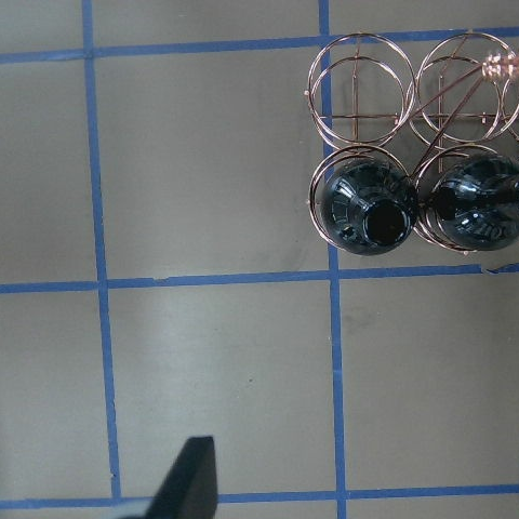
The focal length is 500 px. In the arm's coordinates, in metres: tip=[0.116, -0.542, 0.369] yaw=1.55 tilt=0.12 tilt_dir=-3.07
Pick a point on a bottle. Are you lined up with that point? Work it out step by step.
Bottle: at (370, 204)
Where the gripper would land: (345, 316)
Offset right in the picture ≈ 0.011 m
Offset up in the picture ≈ 0.086 m
Picture right, in the arm's axes = (cos(yaw), sin(yaw)) = (cos(1.55), sin(1.55)) = (0.021, 1.000)
Picture up, in the arm's axes = (-sin(yaw), cos(yaw)) = (-1.000, 0.021)
Move = offset right × picture right + offset up × picture up = 0.011 × (0.021, 1.000) + 0.086 × (-1.000, 0.021) = (-0.086, 0.013) m
Target = tip + move = (0.116, -0.542) + (-0.086, 0.013) = (0.030, -0.529) m
Distance to move = √((-0.086)² + 0.013²) = 0.087 m
Lined up (within 0.02 m)? 0.087 ≥ 0.02, so no
